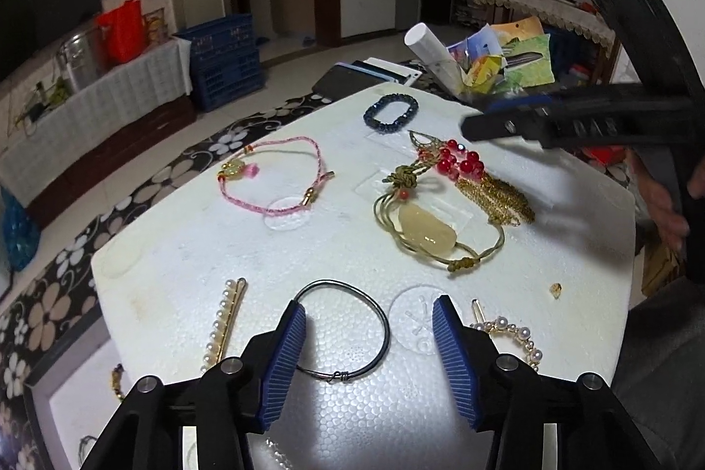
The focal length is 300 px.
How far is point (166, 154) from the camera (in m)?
1.179
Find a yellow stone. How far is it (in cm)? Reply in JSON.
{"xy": [421, 229], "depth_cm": 15.6}
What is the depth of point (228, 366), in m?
0.072
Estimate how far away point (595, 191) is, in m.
0.192
